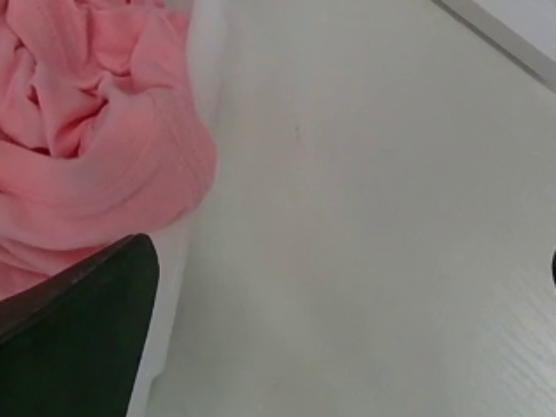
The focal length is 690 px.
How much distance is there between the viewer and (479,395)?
31.5 centimetres

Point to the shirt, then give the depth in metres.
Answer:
(34,111), 0.252 metres

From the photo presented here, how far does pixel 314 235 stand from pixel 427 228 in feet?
0.189

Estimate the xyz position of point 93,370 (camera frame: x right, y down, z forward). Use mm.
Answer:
(-30, 27, 121)

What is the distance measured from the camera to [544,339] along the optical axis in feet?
1.029

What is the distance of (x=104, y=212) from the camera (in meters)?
0.243

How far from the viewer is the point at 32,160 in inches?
10.02

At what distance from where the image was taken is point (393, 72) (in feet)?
1.196

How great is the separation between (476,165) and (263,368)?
0.147 meters

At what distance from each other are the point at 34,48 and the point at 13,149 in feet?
0.134

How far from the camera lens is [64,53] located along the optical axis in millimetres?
274

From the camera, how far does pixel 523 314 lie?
0.319 metres

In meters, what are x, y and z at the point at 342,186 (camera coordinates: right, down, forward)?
(0.035, -0.012, 0.356)

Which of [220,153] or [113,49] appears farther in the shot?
[220,153]

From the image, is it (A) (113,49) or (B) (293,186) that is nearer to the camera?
(A) (113,49)

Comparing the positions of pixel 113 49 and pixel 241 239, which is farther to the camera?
pixel 241 239

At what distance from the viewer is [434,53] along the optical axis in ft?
1.186

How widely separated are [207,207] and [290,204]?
0.146ft
